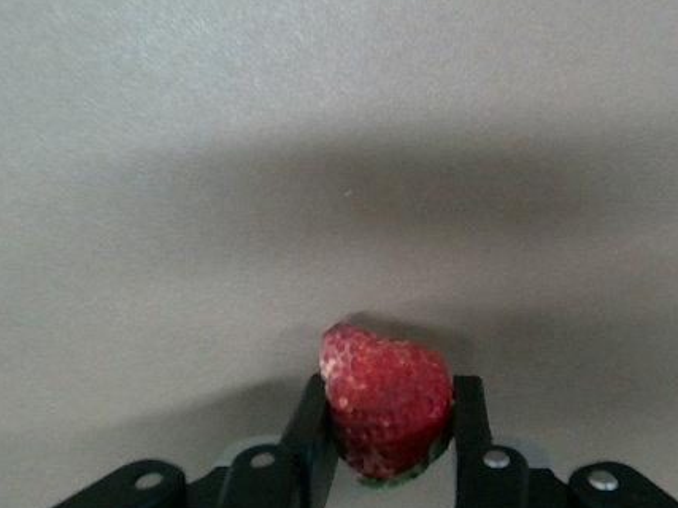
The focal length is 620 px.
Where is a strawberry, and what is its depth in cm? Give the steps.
Location: (385, 400)
Endpoints: (386, 337), (386, 483)
Size in pixels = 483 − 337 = 146 px
Physical size ≈ 3.2 cm
Depth = focal length × physical size ÷ size in pixels = 620 × 3.2 ÷ 146 = 13.6 cm
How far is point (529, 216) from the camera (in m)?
0.158
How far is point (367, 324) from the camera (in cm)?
15.8
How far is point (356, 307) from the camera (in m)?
0.157
